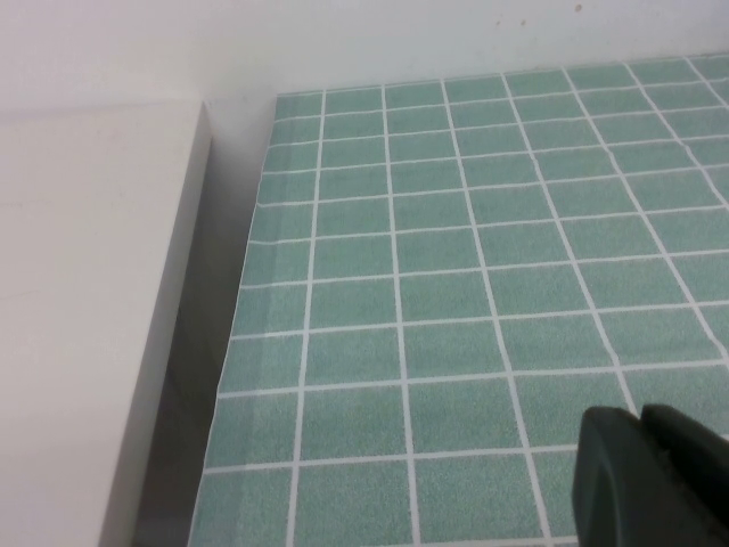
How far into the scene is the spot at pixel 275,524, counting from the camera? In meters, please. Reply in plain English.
Estimated at 0.266 metres.
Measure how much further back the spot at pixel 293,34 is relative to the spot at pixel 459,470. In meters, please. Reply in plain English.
It's 0.244 metres deeper.
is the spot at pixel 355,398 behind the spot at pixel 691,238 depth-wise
no
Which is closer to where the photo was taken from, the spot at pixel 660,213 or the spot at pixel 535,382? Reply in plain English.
It's the spot at pixel 535,382.
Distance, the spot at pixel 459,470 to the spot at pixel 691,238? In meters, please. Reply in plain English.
I get 0.198 metres.
